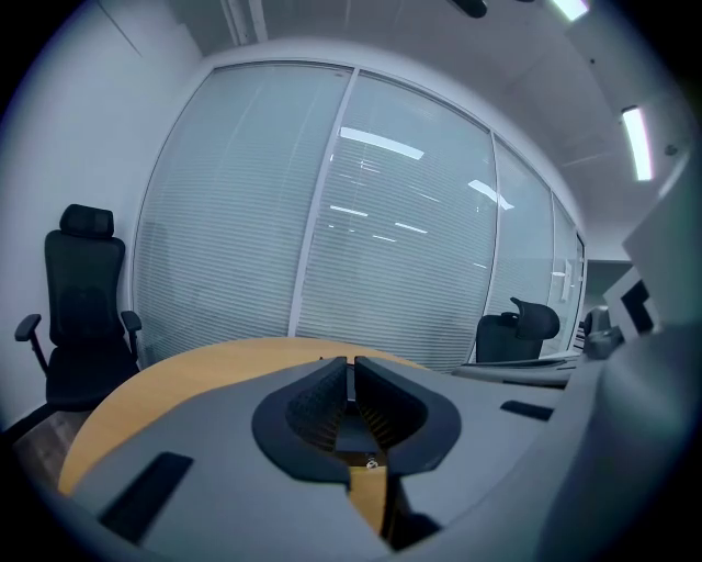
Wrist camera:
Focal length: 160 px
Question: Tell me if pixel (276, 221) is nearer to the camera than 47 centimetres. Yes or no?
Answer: no

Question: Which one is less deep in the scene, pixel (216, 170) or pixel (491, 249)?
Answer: pixel (216, 170)

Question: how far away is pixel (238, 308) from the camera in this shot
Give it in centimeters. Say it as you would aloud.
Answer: sixty-six centimetres

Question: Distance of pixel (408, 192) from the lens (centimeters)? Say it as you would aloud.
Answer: seventy-three centimetres

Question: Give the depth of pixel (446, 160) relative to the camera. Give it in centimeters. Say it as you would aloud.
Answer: seventy-five centimetres

